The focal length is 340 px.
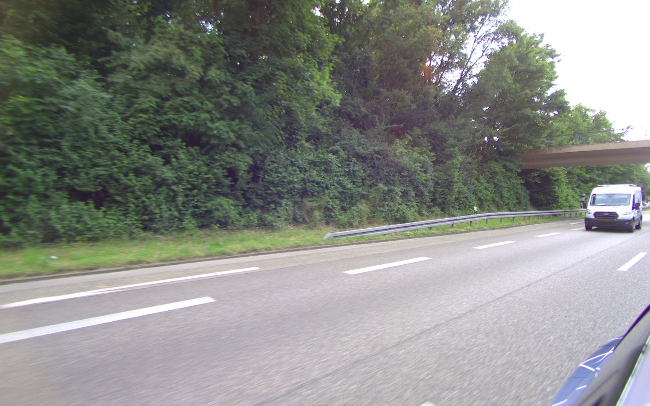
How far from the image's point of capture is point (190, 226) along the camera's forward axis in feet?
33.8

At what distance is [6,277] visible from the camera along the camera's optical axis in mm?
5872

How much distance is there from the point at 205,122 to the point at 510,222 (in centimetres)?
1860

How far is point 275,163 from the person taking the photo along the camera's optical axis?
1279cm

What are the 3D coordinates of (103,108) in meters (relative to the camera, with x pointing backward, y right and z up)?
(-9.52, -6.15, 2.48)

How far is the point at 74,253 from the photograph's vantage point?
7129 millimetres

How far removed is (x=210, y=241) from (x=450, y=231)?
1109 centimetres

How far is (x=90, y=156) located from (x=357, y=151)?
11183 mm

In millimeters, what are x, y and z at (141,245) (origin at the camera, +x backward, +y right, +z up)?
(-8569, -4569, -1139)

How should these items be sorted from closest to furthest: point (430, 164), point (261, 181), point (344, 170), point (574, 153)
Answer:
point (261, 181)
point (344, 170)
point (430, 164)
point (574, 153)

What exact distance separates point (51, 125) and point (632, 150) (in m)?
37.1

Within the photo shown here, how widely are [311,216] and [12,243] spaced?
918 centimetres

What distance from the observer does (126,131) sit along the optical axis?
1008cm

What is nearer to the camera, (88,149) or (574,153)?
(88,149)

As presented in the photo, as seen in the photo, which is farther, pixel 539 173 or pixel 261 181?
pixel 539 173

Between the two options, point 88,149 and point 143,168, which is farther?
point 143,168

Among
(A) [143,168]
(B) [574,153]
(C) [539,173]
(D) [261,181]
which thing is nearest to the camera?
(A) [143,168]

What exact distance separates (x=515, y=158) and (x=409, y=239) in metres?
22.2

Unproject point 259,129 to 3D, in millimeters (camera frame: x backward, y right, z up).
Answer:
(-12649, -2286, 2517)

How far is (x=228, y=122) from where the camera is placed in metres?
11.4

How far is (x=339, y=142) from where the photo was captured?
55.6 ft

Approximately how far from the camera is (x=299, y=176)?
13.5 m

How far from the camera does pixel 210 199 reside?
11189mm
